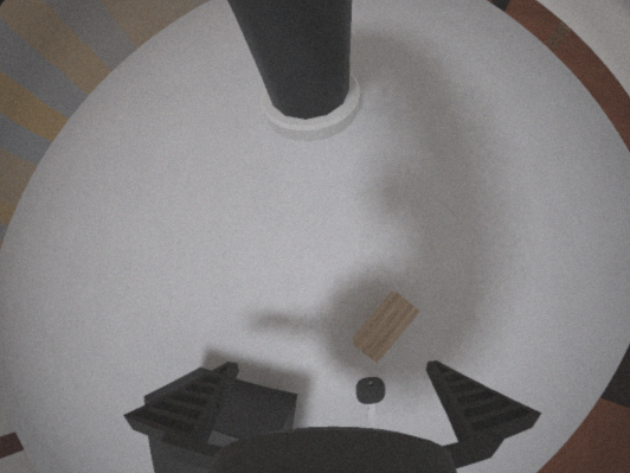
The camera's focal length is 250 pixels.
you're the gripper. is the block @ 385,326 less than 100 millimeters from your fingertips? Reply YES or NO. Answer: YES
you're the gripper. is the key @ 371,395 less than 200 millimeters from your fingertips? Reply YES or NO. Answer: YES
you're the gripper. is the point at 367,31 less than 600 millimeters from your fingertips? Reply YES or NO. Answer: YES
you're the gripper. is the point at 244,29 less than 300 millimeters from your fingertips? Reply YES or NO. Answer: YES
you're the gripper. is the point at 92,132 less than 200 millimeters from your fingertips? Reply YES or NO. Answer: NO
